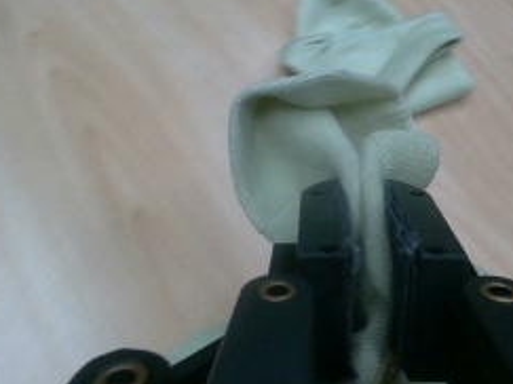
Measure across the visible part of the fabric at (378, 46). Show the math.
True size ≈ 9.7 cm
Opposite edges: (297, 19), (472, 77)
Size in pixels = √((472 - 297)² + (77 - 19)²) = 184 px
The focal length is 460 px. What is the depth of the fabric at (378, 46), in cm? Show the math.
Depth = focal length · true size / size in pixels = 460 · 9.7 / 184 = 24.2 cm
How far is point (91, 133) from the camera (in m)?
0.205
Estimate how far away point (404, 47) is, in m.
0.231
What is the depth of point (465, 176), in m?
0.225
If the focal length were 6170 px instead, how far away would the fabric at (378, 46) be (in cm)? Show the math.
Depth = focal length · true size / size in pixels = 6170 · 9.7 / 184 = 325.3 cm
